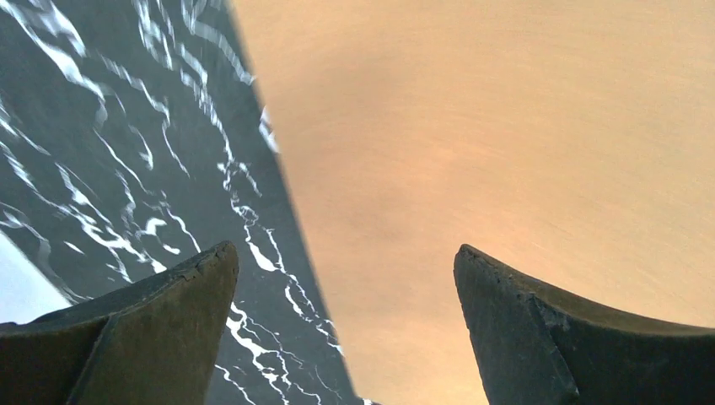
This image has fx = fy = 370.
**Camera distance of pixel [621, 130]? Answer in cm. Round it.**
23

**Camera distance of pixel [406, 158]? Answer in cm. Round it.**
24

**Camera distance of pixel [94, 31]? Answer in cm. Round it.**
21

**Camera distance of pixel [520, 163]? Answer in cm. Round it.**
24

